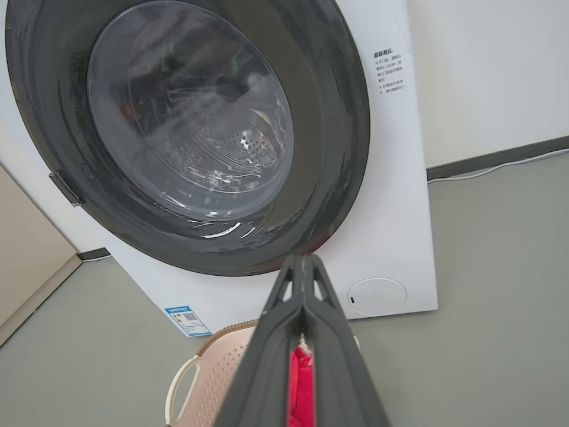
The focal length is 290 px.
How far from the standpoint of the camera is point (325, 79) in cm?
30.4

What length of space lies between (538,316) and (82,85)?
0.763m

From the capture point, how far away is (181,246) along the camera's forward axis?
1.627ft

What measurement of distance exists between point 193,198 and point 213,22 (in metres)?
0.263

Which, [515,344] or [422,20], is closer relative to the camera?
[515,344]

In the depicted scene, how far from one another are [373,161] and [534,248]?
1.427 feet

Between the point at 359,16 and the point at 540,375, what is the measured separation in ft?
1.719

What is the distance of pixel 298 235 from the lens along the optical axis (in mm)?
418

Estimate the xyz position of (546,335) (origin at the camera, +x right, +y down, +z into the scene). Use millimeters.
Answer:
(404, 189, 414)

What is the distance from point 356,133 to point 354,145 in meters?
0.015

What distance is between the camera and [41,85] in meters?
0.365

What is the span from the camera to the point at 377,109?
1.112 ft

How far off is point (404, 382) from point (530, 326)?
0.728 ft

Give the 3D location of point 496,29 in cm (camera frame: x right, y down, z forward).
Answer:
(46.6, -40.4, 59.3)

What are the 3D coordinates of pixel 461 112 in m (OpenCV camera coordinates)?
(0.449, -0.257, 0.707)

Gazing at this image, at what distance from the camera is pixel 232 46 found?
0.343 meters

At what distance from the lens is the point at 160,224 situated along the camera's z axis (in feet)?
1.609

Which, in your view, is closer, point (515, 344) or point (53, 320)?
point (515, 344)

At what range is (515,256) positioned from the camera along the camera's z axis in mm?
541

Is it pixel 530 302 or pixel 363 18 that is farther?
pixel 530 302

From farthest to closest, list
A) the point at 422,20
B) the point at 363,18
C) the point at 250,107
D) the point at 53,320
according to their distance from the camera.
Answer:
the point at 53,320
the point at 422,20
the point at 250,107
the point at 363,18

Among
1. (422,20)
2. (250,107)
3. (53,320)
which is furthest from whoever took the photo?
(53,320)

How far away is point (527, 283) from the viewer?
490mm
